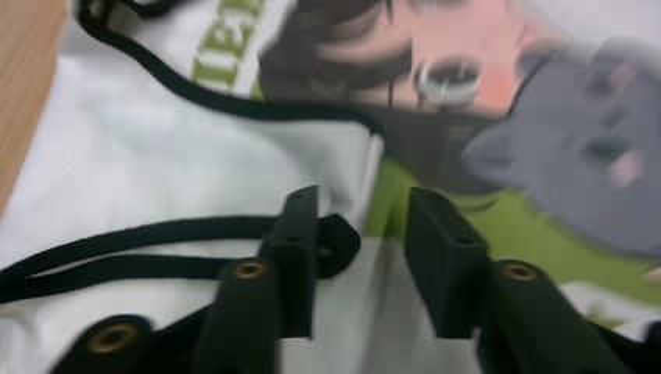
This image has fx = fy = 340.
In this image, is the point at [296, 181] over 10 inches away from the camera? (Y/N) N.
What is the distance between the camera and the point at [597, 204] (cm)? 11.5 centimeters.
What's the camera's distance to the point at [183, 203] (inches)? 5.5 inches.
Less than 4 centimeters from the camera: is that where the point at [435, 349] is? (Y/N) N.
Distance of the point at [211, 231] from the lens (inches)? 5.2 inches.
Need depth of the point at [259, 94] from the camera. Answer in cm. 15.2 centimeters.
